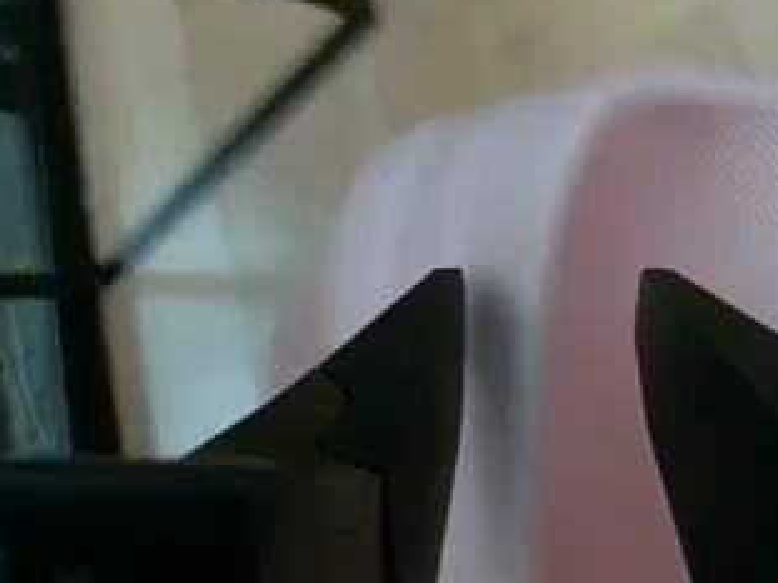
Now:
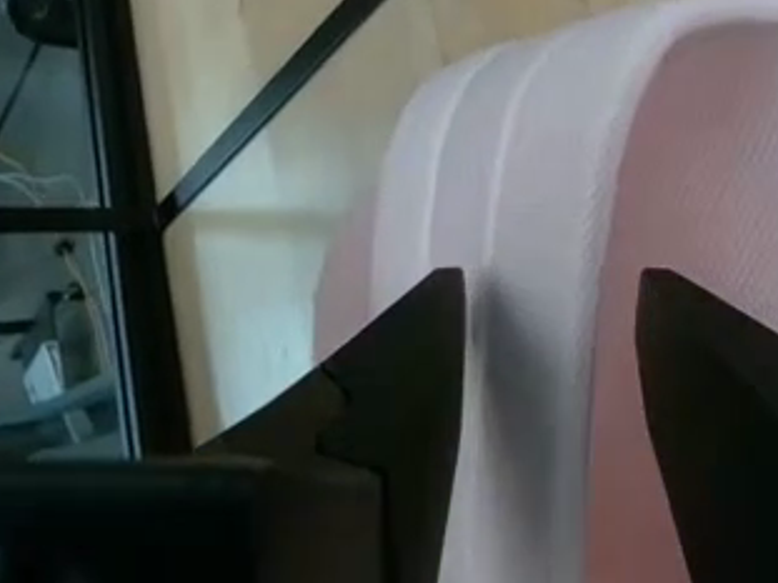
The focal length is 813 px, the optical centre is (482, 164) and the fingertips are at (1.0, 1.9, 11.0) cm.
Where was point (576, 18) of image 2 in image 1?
[517, 92]
